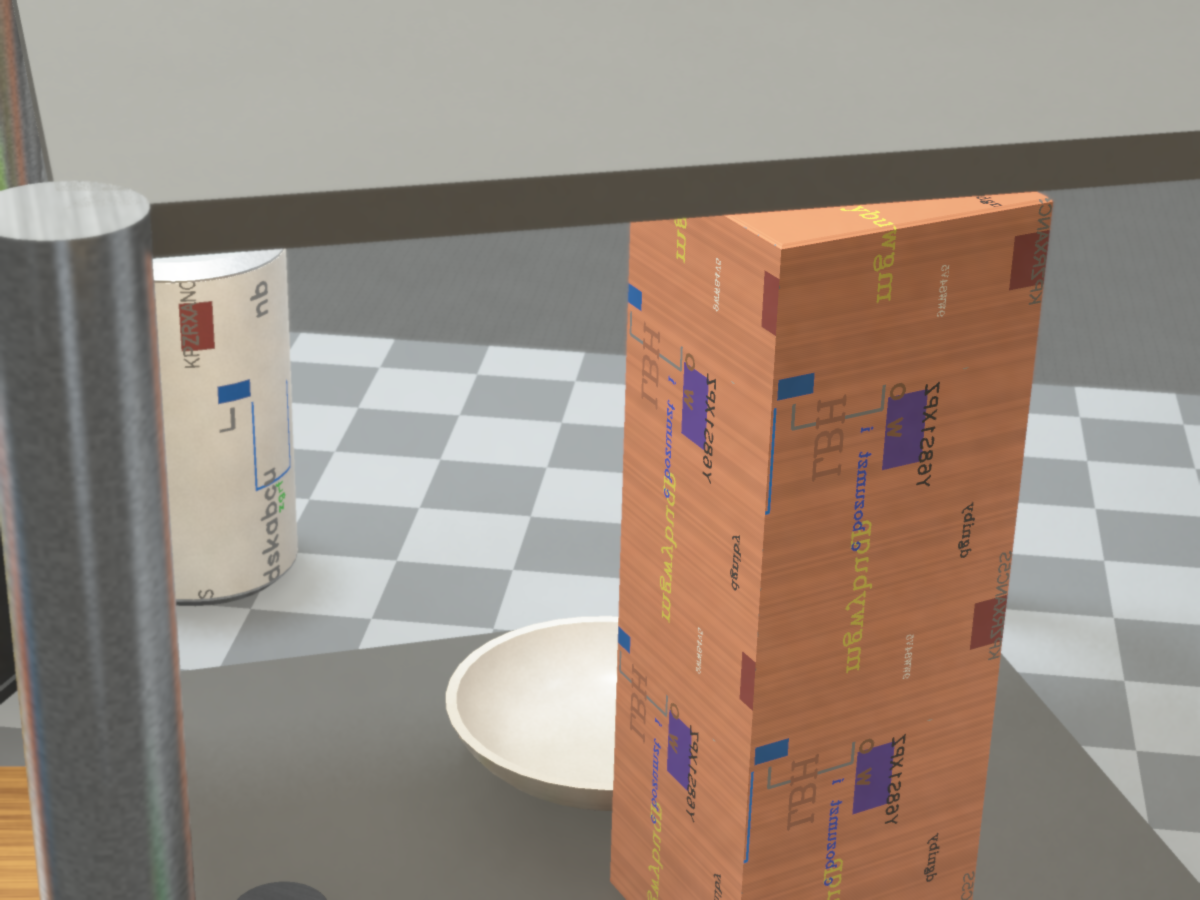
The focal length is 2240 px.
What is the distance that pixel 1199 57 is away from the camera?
329 millimetres

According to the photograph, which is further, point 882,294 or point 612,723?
point 612,723

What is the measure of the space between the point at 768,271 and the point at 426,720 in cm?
25.1

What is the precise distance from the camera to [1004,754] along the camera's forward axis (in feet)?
2.185

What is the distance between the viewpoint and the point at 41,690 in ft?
0.907

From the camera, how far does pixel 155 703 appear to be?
280mm

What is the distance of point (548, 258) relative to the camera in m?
3.041

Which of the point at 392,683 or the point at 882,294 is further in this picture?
the point at 392,683

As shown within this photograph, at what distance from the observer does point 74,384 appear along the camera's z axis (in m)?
0.257

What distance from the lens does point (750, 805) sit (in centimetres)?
52.7

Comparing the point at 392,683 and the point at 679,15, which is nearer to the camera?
the point at 679,15

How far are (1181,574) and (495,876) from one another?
0.302 m

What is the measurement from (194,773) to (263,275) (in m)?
0.162

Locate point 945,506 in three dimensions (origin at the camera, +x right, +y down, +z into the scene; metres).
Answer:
(0.080, 0.013, 0.519)

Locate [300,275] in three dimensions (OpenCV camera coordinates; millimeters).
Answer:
(-395, -230, 2963)

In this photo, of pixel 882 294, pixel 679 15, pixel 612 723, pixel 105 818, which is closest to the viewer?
pixel 105 818

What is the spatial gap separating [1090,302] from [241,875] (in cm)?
247.0

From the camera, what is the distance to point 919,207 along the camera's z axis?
490 millimetres

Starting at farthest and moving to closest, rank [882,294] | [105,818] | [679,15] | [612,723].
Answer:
[612,723] > [882,294] > [679,15] > [105,818]

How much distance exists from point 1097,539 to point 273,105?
56.2 cm

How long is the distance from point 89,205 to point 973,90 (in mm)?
124

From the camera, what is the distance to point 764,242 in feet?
1.548

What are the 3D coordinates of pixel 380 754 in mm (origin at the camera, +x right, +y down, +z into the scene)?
(-64, 89, 658)
